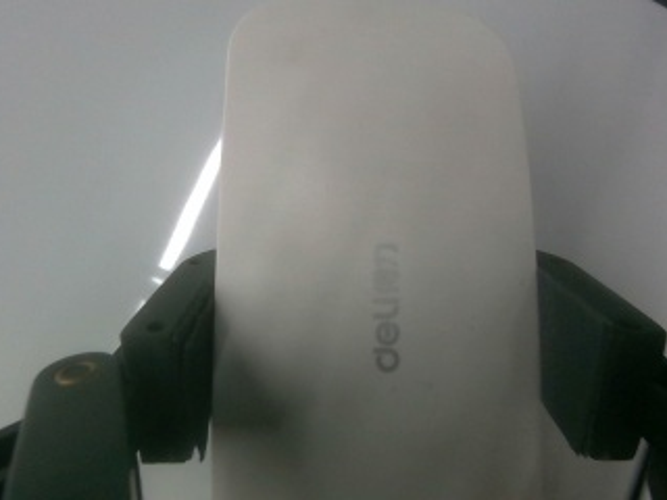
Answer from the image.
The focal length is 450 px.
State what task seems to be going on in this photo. A gripper seems to be holding a white deli-branded object, possibly an eraser, over a glossy pale surface.
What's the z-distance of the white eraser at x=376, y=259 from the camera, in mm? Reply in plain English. About 86 mm from the camera.
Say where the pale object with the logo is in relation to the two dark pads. Between them
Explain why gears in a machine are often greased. Grease reduces friction and wear between the gear teeth as they turn.
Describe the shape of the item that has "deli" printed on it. It is a long rectangle with rounded corners.
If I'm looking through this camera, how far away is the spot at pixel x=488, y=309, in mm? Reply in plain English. Maybe 87 mm.
